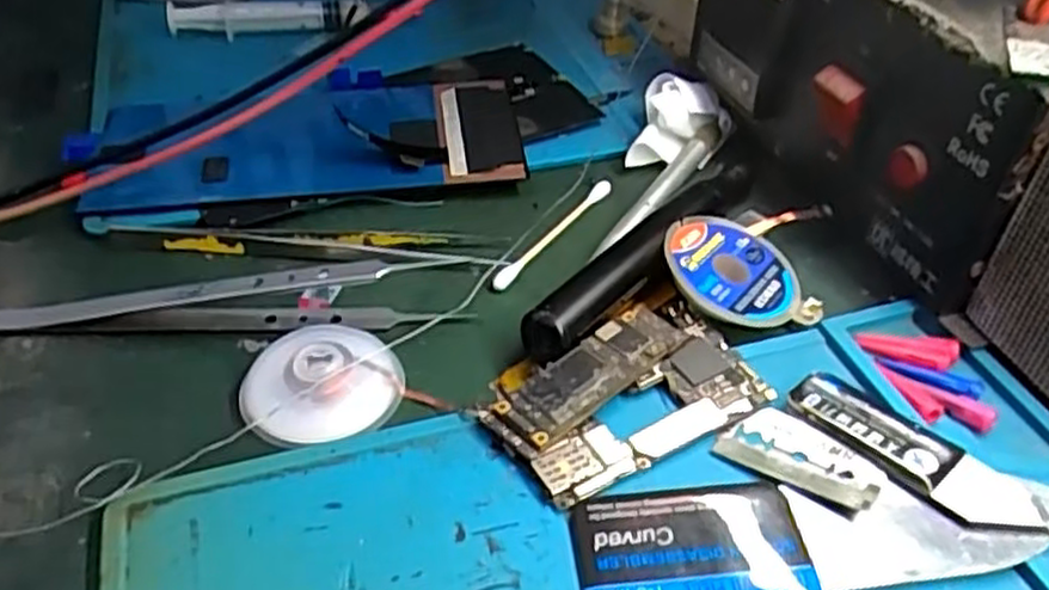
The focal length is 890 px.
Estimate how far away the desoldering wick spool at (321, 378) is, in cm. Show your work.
Edges: (238, 388), (404, 388)
Actual size ≈ 4.7 cm
Size in the image = 404 - 238 = 166 px
Depth = focal length * actual size / size in the image = 890 * 4.7 / 166 = 25.2 cm
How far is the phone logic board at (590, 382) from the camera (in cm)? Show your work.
Edges: (515, 455), (721, 338)
Actual size ≈ 6.6 cm
Size in the image = sqrt((721 - 515)^2 + (455 - 338)^2) = 237 px
Depth = focal length * actual size / size in the image = 890 * 6.6 / 237 = 24.8 cm
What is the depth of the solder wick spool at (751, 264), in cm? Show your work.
Edges: (665, 233), (821, 318)
Actual size ≈ 5.6 cm
Size in the image = sqrt((821 - 665)^2 + (318 - 233)^2) = 178 px
Depth = focal length * actual size / size in the image = 890 * 5.6 / 178 = 28.0 cm
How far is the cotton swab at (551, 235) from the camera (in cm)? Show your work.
Edges: (492, 289), (609, 181)
Actual size ≈ 5.6 cm
Size in the image = sqrt((609 - 492)^2 + (289 - 181)^2) = 159 px
Depth = focal length * actual size / size in the image = 890 * 5.6 / 159 = 31.3 cm
